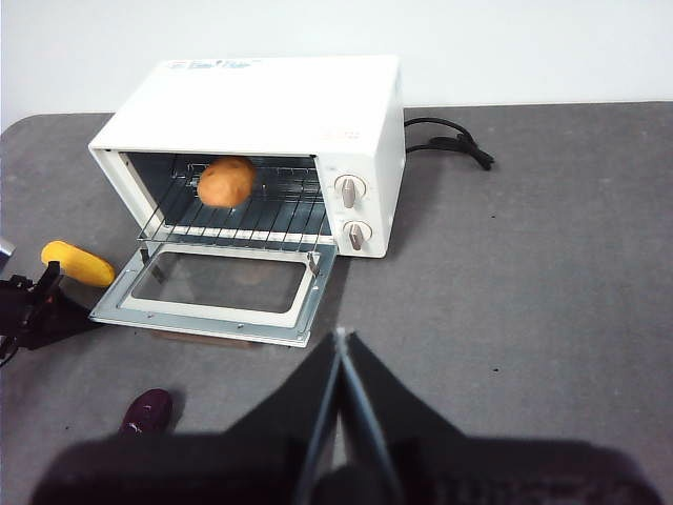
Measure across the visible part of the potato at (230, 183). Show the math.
Actual size ≈ 7.1 cm
Opposite edges: (198, 183), (253, 183)
Apparent size = 253 − 198 = 55 px
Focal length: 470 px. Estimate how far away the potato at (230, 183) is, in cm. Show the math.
Depth = focal length × actual size / apparent size = 470 × 7.1 / 55 = 60.7 cm
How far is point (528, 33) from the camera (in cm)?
76.8
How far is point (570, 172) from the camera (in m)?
0.73
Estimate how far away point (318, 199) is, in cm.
68.9
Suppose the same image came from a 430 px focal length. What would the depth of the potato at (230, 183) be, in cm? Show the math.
Depth = focal length × actual size / apparent size = 430 × 7.1 / 55 = 55.5 cm
